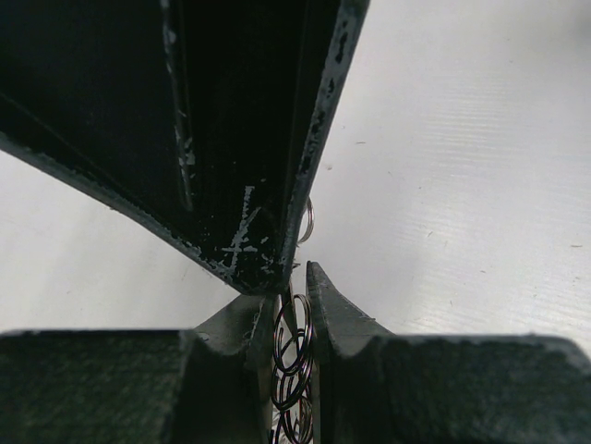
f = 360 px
depth from camera for the spot at pixel (157, 108)
Report lengths in mm. Format: JSON -> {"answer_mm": 64}
What depth would a depth sensor at the camera report for the spot at pixel (566, 155) in mm? Format: JSON -> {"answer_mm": 226}
By how much does the camera's distance to the spot at pixel (445, 271) exceed its distance to the spot at pixel (257, 379) in mm? Format: JSON -> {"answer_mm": 160}
Tell me whether the spot at pixel (387, 252) is closer to the camera than the spot at pixel (135, 131). Format: JSON -> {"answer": false}
